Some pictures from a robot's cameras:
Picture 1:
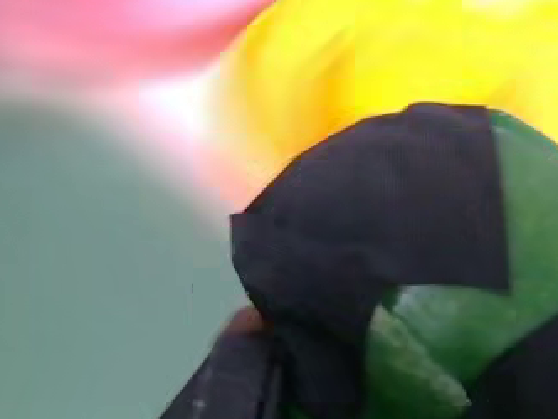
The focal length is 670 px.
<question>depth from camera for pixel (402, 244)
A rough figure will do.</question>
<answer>63mm</answer>
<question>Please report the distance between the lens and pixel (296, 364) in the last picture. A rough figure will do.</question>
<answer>67mm</answer>
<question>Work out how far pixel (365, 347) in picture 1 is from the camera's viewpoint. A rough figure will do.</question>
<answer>61mm</answer>
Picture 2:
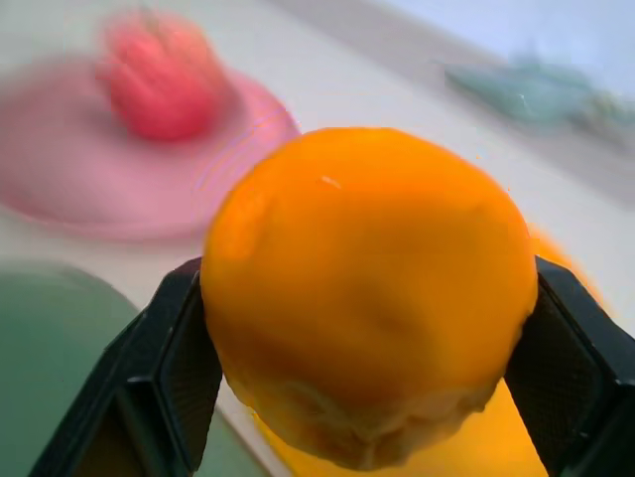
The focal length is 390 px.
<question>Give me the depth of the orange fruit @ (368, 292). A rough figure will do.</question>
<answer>58mm</answer>
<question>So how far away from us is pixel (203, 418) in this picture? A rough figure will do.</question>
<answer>71mm</answer>
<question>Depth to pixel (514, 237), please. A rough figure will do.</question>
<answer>67mm</answer>
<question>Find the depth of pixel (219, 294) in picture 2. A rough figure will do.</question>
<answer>65mm</answer>
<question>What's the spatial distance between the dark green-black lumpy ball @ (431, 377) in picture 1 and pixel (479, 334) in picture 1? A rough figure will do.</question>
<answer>6mm</answer>
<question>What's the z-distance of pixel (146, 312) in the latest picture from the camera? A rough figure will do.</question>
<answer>67mm</answer>
